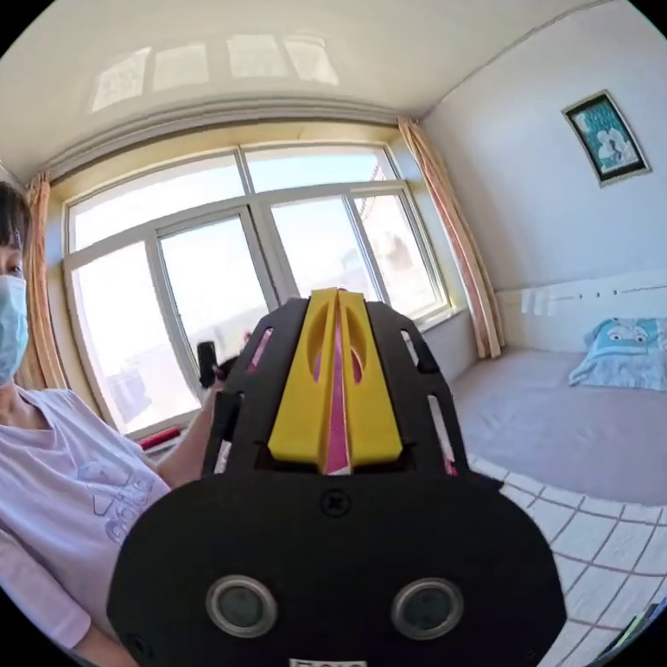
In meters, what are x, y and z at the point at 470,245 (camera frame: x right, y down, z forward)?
(1.263, -0.795, 1.905)

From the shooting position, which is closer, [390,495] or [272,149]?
[390,495]

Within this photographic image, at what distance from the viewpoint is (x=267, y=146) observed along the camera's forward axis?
5.660 ft

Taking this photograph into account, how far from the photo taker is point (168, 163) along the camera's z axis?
143.8 centimetres

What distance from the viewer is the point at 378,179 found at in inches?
85.71

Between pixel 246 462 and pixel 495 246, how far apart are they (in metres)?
2.512

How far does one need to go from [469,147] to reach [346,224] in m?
1.434

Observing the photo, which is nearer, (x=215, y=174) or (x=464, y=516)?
(x=464, y=516)

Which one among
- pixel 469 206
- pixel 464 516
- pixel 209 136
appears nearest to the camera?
pixel 464 516

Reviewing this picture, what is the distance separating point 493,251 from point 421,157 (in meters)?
1.151

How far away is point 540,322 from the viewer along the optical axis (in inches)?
66.44

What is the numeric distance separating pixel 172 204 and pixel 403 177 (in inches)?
88.86

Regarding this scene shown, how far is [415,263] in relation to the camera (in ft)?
7.541

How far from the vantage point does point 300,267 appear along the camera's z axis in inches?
74.30

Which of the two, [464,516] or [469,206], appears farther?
[469,206]

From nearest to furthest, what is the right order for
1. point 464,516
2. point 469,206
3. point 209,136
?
1. point 464,516
2. point 209,136
3. point 469,206

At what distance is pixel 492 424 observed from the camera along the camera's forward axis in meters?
1.325

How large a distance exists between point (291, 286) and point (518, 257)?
200.9 centimetres

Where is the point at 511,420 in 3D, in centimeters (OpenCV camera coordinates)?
(115.7, 58.3, 125.9)

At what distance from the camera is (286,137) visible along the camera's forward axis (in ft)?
5.662

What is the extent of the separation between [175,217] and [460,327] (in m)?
2.592

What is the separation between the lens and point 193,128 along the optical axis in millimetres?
1258

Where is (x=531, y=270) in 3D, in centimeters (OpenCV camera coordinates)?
(173.9, -52.6, 162.8)
